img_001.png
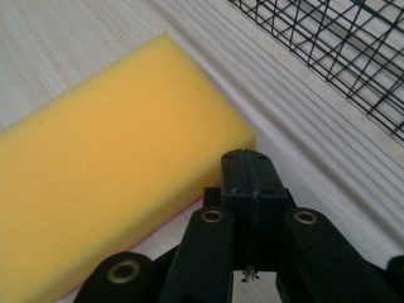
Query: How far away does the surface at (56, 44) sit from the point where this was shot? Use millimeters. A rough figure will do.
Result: 177 millimetres
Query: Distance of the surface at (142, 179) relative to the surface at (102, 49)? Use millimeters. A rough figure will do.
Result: 100 millimetres
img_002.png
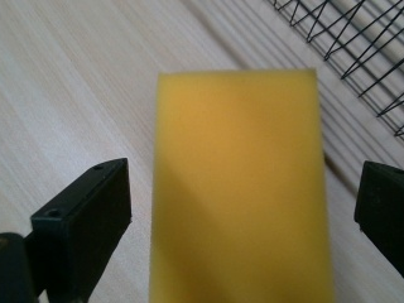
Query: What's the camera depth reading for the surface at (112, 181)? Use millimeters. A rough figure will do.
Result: 83 millimetres
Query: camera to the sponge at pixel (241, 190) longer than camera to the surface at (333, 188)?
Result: no
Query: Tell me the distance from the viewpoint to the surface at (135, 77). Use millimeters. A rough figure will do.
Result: 154 millimetres
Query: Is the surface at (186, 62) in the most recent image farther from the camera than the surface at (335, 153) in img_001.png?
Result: yes
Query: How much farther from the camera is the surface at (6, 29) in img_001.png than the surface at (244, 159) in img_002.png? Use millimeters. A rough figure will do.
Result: 78 millimetres
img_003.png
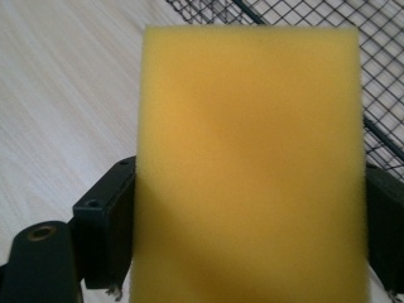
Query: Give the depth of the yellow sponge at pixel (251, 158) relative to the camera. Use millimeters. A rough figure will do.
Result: 77 millimetres
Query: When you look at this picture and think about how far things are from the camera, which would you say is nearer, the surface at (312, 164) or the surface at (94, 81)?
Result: the surface at (312, 164)
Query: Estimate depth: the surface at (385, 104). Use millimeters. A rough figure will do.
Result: 208 millimetres
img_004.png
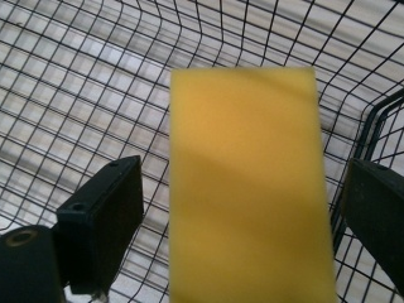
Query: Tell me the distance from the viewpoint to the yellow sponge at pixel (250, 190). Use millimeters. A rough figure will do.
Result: 126 millimetres
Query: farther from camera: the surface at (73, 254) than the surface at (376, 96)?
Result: no
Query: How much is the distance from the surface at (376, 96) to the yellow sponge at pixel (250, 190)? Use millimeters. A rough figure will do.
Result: 109 millimetres
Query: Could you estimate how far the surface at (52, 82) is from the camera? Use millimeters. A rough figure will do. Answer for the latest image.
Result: 181 millimetres
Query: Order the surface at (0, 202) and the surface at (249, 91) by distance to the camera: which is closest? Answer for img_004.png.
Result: the surface at (249, 91)
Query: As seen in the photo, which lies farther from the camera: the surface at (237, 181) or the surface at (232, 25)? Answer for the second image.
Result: the surface at (232, 25)
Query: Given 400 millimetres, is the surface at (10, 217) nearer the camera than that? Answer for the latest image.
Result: yes
